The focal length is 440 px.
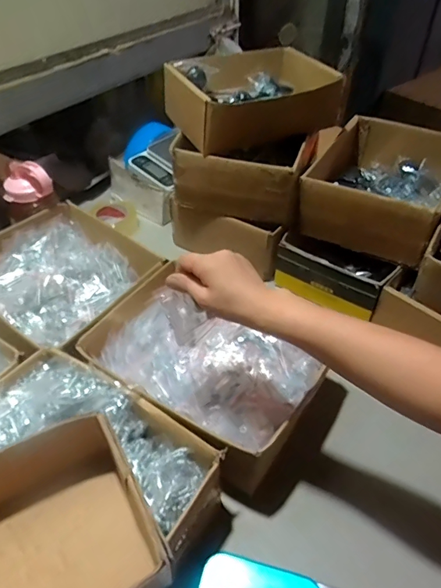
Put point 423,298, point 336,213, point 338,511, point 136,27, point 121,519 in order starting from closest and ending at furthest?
point 121,519 < point 338,511 < point 423,298 < point 336,213 < point 136,27

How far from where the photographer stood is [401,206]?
730 millimetres

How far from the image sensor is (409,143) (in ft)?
3.20

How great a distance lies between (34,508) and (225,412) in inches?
10.31

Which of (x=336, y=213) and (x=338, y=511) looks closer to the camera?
(x=338, y=511)

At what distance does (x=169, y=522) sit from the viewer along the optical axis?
511 mm

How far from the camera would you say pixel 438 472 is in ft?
1.98

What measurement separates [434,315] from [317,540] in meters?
0.40

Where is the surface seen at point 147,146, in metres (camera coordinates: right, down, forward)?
(-0.185, -0.373, 1.111)

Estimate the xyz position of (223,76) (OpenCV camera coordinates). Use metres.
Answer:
(0.008, -0.535, 1.074)

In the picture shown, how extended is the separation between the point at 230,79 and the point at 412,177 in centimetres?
49.5

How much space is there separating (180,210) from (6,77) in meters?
0.40

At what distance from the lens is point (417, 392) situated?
0.42 meters

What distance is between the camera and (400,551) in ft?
1.84

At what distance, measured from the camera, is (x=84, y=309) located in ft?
2.71

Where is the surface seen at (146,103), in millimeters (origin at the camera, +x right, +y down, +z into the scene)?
(-239, -612, 1410)

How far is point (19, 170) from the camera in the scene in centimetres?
88.8

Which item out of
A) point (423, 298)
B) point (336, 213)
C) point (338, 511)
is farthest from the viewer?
point (336, 213)

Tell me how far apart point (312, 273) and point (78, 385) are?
474 mm

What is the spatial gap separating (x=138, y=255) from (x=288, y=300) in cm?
43.5

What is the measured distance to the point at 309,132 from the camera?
922 millimetres

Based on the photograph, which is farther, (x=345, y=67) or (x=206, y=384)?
(x=345, y=67)

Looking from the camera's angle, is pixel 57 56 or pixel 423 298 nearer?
pixel 423 298
